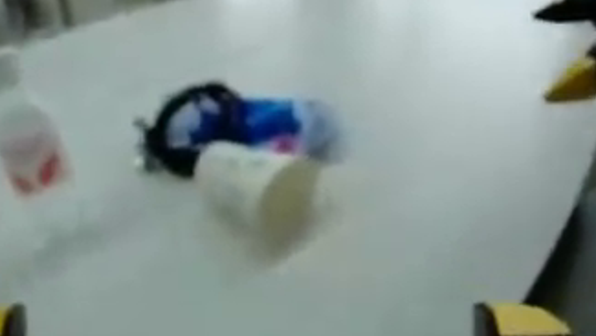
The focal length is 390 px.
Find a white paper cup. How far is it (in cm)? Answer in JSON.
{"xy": [259, 188], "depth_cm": 27.9}
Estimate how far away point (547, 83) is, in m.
0.501
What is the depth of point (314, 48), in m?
0.676
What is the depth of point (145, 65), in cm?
68.4
